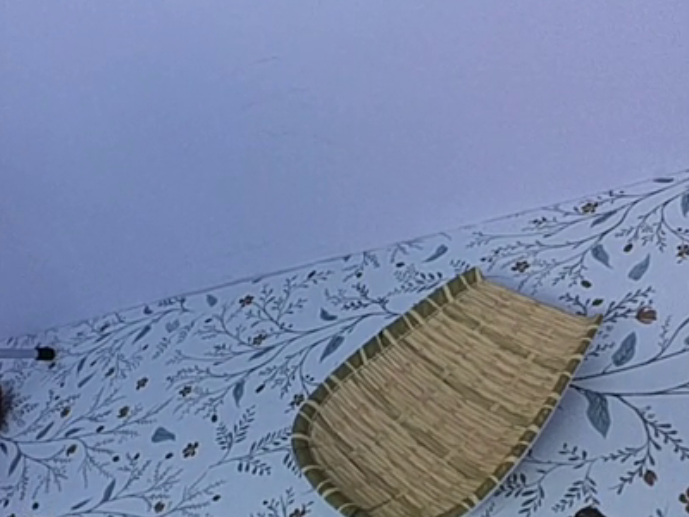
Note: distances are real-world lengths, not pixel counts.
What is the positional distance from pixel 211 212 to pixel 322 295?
0.151 m

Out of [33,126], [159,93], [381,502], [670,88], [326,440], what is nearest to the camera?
[381,502]

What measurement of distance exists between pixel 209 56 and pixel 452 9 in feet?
0.716

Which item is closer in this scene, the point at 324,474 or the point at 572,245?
the point at 324,474

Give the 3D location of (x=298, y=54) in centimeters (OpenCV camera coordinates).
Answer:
(-3.8, -17.6, 48.6)

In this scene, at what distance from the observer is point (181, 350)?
61.3 centimetres

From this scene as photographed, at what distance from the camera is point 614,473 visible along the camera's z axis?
0.316 metres

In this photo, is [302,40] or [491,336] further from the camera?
[302,40]

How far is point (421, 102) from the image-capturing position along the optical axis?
0.496 metres

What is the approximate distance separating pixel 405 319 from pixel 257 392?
0.512 ft

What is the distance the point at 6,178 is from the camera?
0.633m

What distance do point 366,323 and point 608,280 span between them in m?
0.215

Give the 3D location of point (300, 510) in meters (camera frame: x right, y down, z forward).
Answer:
(-0.029, 0.180, 0.392)

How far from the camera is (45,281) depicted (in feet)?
2.432

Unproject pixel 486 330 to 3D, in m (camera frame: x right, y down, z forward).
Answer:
(0.106, 0.053, 0.426)

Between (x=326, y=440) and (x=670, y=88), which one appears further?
(x=670, y=88)

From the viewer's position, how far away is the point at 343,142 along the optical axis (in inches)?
21.10

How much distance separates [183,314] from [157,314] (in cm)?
5.0

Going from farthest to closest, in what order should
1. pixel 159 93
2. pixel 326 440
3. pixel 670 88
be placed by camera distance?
pixel 159 93, pixel 670 88, pixel 326 440

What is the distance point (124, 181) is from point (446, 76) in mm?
359

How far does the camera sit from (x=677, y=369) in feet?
1.135

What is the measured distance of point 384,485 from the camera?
0.369 meters

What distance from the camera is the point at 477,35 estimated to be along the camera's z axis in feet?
1.470
